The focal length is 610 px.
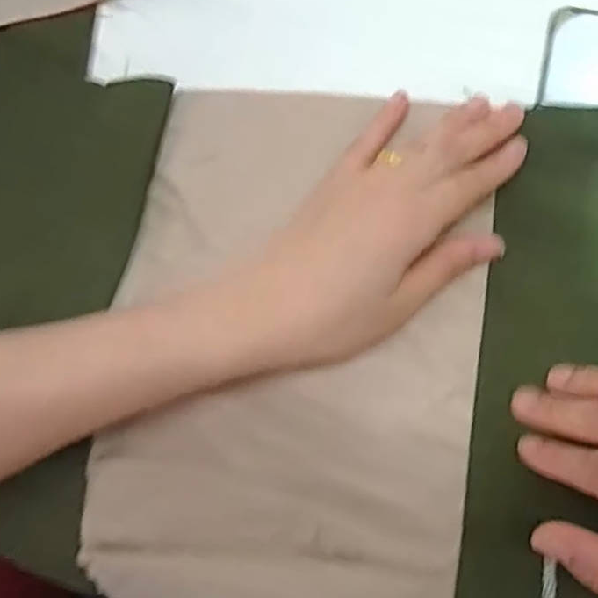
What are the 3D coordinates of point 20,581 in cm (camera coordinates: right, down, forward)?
(-21.7, 23.1, 57.6)

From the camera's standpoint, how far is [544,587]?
10.37 inches

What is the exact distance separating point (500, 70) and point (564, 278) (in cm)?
26.4

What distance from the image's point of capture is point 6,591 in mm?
569

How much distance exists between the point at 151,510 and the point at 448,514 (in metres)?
0.141

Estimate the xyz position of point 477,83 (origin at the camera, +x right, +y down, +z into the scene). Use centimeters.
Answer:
(15.3, -18.2, 48.5)

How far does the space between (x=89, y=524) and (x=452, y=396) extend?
18.5cm

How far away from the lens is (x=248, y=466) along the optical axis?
0.989ft

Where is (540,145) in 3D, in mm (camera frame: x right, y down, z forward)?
(131, -83, 304)

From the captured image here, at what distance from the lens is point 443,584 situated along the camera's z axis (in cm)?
27.3

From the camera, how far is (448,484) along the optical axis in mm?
281

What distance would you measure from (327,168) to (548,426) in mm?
168

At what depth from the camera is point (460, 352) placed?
0.294 metres

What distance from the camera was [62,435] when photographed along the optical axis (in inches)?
11.40

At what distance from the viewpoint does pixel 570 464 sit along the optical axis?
25.1 centimetres

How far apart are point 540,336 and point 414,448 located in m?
0.083

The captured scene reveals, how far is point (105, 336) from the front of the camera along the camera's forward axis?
284mm
